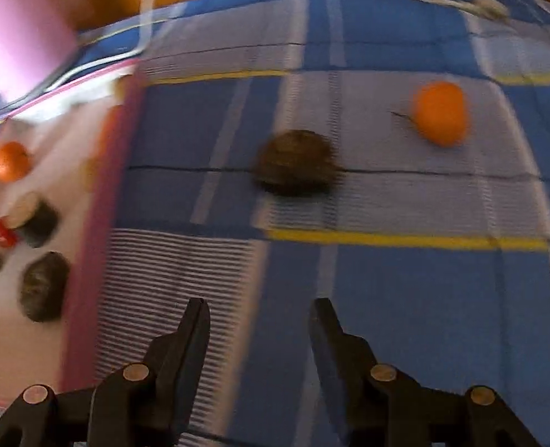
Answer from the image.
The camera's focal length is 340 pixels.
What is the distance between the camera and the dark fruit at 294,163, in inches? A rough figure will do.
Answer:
7
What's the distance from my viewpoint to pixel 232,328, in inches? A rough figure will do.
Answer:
6
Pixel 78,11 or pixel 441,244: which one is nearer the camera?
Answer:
pixel 441,244
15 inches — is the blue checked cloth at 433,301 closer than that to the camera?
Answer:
Yes.
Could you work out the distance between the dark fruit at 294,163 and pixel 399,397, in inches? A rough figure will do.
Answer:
5
